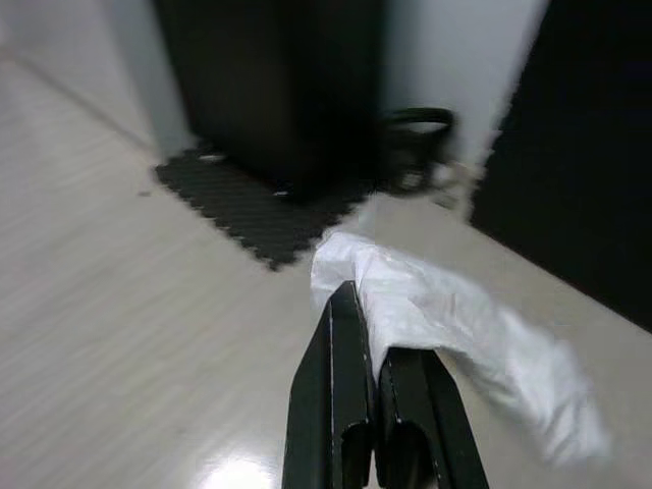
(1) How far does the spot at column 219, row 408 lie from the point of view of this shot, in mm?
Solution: ~792 mm.
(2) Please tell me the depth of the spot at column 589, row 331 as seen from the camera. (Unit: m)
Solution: ~0.855 m.
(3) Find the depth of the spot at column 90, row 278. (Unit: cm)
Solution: ~96.6 cm.
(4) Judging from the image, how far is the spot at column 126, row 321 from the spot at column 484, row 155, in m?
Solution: ~0.931 m.
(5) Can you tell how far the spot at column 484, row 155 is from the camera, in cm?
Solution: ~102.9 cm.
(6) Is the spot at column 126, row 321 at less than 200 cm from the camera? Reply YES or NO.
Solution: YES.
